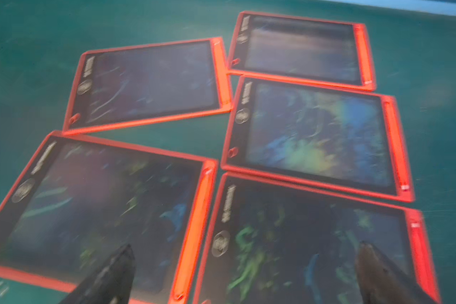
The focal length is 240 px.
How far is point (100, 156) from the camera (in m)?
0.309
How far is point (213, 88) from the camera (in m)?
0.373
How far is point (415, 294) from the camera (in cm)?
7.0
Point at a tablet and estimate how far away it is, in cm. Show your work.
Pixel: (98, 194)
Endpoints: (6, 196), (200, 239)
Size in pixels = sqrt((200 - 6)^2 + (239 - 196)^2) = 199 px
Physical size: about 23.3 cm
Distance = focal length * physical size / size in pixels = 240 * 23.3 / 199 = 28.1 cm
